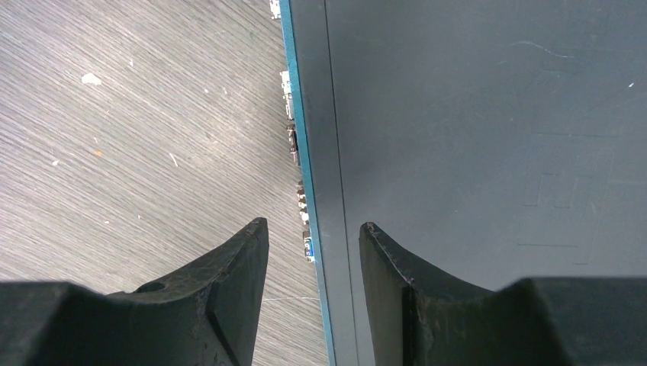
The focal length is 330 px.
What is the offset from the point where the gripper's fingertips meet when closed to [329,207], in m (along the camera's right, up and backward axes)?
(0.008, 0.007, -0.036)

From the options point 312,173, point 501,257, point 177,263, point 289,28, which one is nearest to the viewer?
point 289,28

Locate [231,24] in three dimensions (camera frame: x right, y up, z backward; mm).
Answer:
(-50, 93, -186)

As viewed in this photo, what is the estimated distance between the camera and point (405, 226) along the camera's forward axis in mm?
192

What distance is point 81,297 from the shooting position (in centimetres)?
3.8

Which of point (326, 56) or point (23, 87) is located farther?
point (23, 87)

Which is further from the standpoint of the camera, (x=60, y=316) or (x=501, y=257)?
(x=501, y=257)

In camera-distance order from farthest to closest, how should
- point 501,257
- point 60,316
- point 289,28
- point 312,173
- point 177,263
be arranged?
point 177,263 → point 501,257 → point 312,173 → point 289,28 → point 60,316

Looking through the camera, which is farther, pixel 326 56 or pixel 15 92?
pixel 15 92

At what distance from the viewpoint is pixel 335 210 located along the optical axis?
186 mm

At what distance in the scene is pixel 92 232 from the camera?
0.232 metres

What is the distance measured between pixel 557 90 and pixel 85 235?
1.009 ft

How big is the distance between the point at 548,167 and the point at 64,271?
33.2 cm

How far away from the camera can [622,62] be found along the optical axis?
6.37 inches

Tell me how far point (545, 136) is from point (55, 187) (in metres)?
0.302

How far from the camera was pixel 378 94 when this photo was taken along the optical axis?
0.536ft

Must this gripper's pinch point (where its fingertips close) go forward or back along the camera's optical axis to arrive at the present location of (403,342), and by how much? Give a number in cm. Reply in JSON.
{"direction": "back", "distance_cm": 8.0}

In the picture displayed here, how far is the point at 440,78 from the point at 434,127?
0.081ft

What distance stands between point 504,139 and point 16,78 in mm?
280

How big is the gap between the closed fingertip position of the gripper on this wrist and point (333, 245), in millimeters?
50

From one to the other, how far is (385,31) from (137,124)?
6.20 inches

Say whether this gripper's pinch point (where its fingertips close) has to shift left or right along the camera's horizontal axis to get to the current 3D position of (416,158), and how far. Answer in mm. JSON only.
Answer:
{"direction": "right", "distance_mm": 55}

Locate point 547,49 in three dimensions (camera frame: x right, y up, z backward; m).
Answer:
(0.111, 0.067, -0.158)

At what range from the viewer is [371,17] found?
15.0 centimetres

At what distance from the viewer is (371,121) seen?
0.168 m

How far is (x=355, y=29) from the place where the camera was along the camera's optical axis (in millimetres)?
152

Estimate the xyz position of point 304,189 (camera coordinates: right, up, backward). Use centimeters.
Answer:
(-0.9, -0.1, -19.0)
